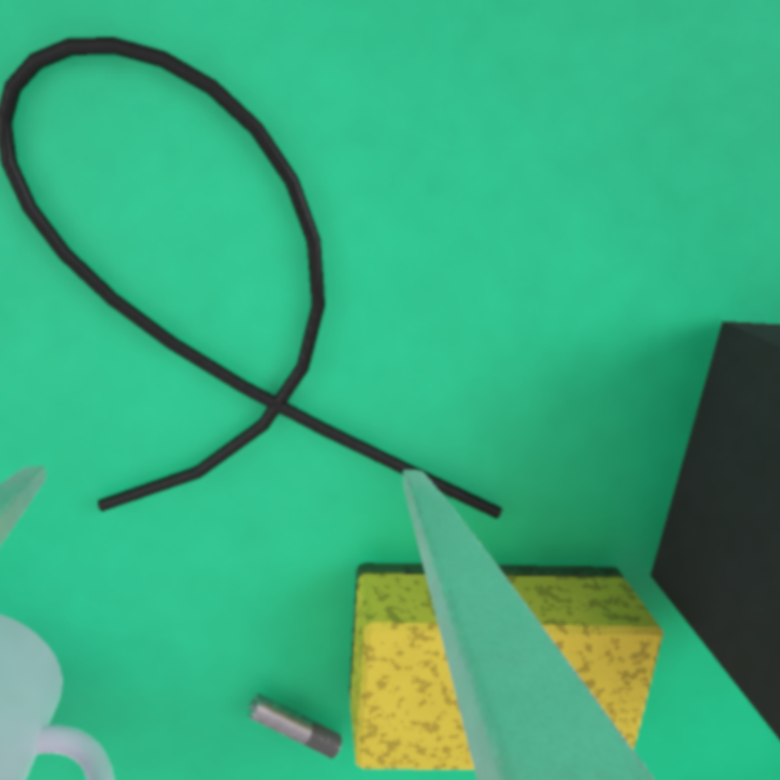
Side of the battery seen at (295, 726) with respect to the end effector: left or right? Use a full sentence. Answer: The side of the gripper that the battery seen at (295, 726) is on is the right.
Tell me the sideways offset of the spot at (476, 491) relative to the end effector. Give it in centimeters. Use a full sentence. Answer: Measured sideways from the fingers, the position of the spot at (476, 491) is 8.6 cm right.
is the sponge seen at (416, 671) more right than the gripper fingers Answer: Yes
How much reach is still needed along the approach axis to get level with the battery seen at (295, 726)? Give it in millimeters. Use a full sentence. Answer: The battery seen at (295, 726) lies ahead of the gripper tips, along the gripper axis, by 86 mm.
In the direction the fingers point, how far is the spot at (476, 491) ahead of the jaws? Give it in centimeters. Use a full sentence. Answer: Moving straight along its axis, the tool tip reaches the level of the spot at (476, 491) after 9.5 cm.
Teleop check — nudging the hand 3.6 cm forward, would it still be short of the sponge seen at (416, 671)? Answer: Yes
